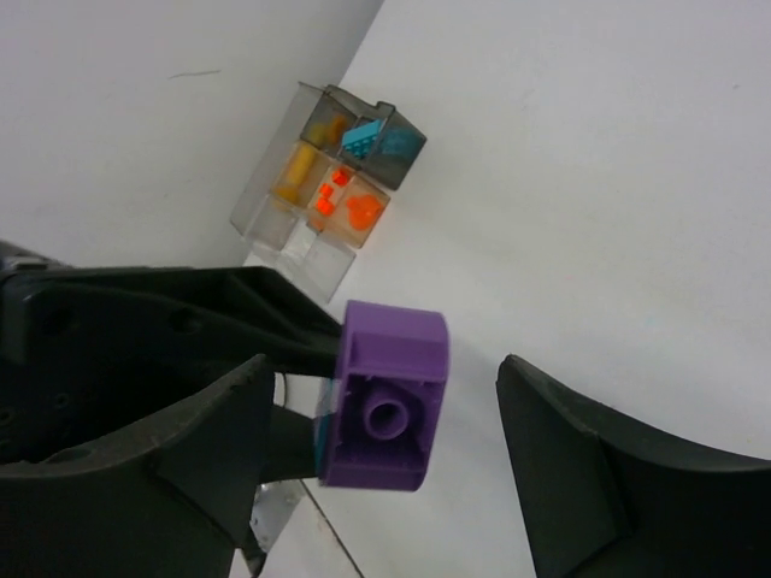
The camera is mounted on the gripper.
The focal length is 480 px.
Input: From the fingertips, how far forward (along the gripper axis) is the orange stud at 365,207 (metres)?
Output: About 0.359 metres.
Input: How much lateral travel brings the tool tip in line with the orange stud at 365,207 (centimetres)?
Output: 2.5 centimetres left.
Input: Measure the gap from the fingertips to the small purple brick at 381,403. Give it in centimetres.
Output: About 1.4 centimetres.
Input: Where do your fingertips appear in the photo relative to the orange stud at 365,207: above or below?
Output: Below.
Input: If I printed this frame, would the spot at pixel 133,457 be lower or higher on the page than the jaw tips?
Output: Lower.
